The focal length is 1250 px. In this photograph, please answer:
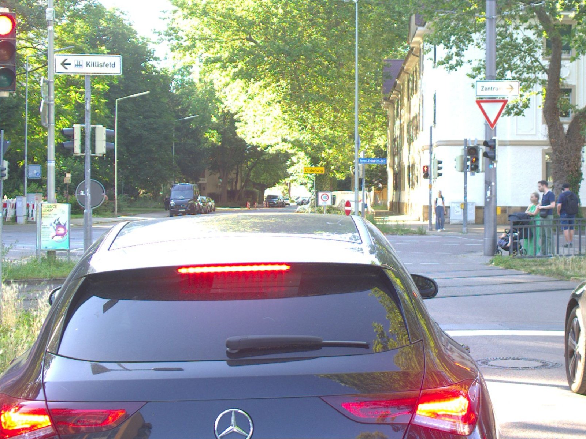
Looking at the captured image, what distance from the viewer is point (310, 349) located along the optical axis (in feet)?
12.5

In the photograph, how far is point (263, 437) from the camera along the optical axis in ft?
11.9

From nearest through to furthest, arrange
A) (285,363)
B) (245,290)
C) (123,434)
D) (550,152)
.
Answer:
(123,434) → (285,363) → (245,290) → (550,152)

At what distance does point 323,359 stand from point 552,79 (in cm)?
4604

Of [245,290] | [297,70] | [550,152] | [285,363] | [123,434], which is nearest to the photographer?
[123,434]

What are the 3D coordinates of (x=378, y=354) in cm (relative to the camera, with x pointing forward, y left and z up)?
(389, -26, -42)

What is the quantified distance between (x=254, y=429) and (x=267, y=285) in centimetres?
64

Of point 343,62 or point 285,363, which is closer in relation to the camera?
point 285,363

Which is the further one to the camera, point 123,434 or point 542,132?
point 542,132

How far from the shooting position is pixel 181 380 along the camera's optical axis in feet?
12.3

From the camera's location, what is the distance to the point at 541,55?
4731 cm

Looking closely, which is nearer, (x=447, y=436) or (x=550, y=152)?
(x=447, y=436)

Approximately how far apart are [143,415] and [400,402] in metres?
0.76

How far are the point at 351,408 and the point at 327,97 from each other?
2299 inches

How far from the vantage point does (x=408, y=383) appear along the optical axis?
12.4ft

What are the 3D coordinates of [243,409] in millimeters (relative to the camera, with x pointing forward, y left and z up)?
(3660, 145, -550)

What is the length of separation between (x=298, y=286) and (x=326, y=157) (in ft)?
208

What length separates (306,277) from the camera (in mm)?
4172

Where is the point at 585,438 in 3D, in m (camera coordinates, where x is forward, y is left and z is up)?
(7.79, -1.81, -1.35)

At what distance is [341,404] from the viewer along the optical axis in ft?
12.1

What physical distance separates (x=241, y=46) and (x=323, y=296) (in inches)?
2480

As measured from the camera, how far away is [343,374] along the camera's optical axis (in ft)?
12.4

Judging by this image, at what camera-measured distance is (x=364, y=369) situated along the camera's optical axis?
384 centimetres
